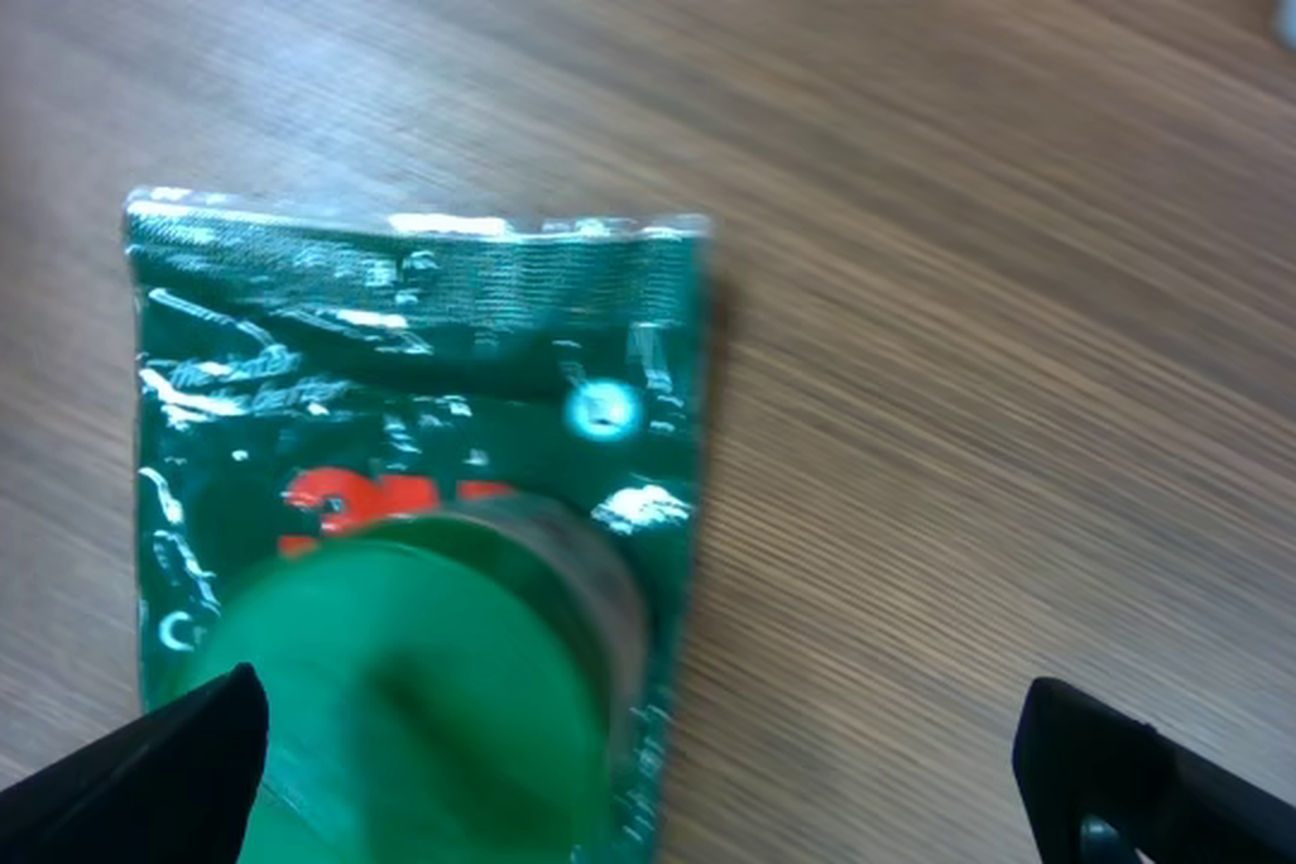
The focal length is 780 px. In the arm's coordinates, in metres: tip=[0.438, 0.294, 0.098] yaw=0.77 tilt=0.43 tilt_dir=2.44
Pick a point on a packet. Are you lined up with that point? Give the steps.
Packet: at (416, 363)
Going straight down, the gripper lands at: (658, 569)
Gap right in the image ~ -0.059 m
Gap up in the image ~ 0.050 m
Image right, in the arm's axes = (cos(yaw), sin(yaw)) = (cos(0.77), sin(0.77)) = (0.718, 0.696)
Image up, in the arm's axes = (-sin(yaw), cos(yaw)) = (-0.696, 0.718)
Move = gap right * image right + gap up * image up = -0.059 * (0.718, 0.696) + 0.050 * (-0.696, 0.718) = (-0.077, -0.005) m
New position = tip + move = (0.438, 0.294) + (-0.077, -0.005) = (0.361, 0.289) m
Distance to move = sqrt((-0.077)**2 + (-0.005)**2) = 0.077 m
Lined up (within 0.02 m)? 0.077 >= 0.02, so no
